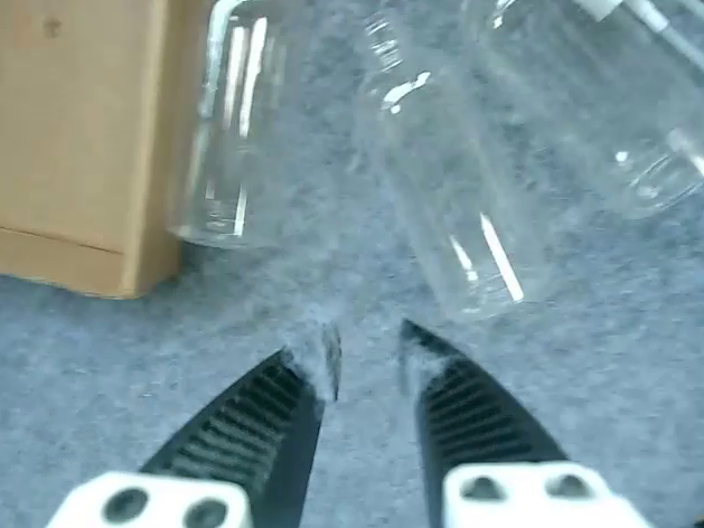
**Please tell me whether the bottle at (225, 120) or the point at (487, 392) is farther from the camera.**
bottle at (225, 120)

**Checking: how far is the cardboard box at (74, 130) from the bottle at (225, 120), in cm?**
6.7

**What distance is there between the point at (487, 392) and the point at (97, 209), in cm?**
19.1

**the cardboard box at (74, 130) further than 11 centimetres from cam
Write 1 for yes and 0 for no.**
1

